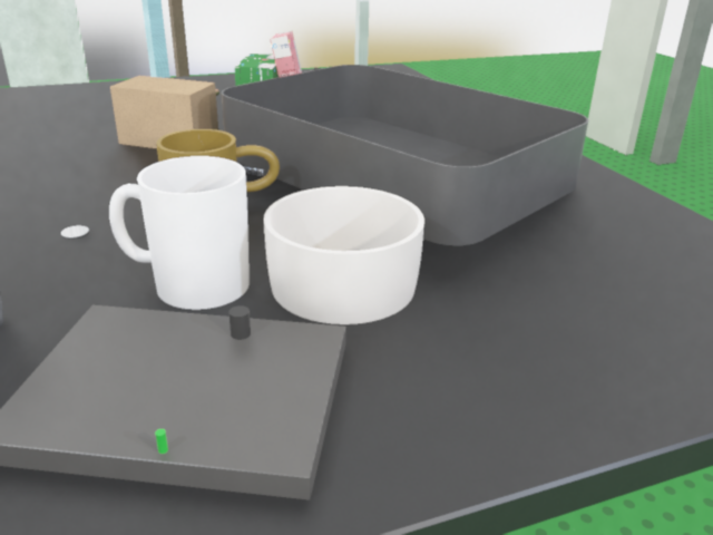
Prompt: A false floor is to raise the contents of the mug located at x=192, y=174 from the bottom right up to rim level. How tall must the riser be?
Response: 89 millimetres

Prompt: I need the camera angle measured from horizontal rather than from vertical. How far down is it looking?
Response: 29 degrees

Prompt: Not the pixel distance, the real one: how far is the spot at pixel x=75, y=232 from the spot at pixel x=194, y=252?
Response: 193 millimetres

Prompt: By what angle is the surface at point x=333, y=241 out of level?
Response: 84 degrees

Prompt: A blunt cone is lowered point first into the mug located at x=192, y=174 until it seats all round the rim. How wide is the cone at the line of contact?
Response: 73 millimetres

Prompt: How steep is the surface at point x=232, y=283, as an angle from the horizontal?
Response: 88 degrees

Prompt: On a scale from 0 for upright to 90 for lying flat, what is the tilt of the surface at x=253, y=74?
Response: 0 degrees

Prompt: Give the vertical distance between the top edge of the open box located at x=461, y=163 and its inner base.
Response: 73 millimetres

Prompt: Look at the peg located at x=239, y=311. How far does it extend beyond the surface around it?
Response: 18 millimetres

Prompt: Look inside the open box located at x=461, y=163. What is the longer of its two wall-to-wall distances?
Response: 363 millimetres

